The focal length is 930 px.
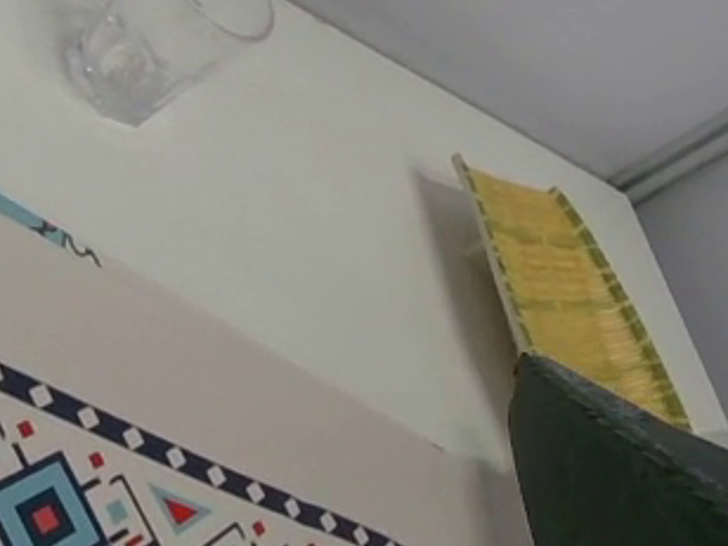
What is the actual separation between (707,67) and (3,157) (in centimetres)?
60.6

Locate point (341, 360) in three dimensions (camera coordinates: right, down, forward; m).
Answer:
(-0.011, 0.040, 0.423)

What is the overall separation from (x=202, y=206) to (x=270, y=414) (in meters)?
0.098

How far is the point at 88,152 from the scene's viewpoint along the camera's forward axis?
36.3 cm

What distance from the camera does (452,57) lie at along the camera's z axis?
67.6cm

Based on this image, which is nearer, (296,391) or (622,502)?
(622,502)

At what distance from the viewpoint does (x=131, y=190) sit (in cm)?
37.2

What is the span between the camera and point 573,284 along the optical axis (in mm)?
614

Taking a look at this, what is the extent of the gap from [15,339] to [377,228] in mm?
248

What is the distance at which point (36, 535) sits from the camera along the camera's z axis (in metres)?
0.265

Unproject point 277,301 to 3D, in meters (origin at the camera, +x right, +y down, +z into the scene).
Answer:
(-0.039, 0.013, 0.408)

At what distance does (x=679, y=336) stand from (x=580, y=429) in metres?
0.696

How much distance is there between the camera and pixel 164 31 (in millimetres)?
346

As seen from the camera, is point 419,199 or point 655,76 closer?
point 419,199

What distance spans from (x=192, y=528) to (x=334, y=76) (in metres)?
0.321

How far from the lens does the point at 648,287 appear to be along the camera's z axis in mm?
787

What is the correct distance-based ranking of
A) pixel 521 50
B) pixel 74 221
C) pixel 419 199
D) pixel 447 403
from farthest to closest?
pixel 521 50 > pixel 419 199 > pixel 447 403 > pixel 74 221

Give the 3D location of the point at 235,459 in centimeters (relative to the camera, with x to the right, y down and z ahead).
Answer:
(-4.8, 6.9, 34.2)

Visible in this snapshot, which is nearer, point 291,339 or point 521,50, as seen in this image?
point 291,339

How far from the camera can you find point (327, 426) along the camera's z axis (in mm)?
391

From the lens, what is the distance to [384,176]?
1.774 ft

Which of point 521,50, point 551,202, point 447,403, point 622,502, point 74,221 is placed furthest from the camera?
point 521,50

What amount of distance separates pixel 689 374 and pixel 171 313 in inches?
20.49
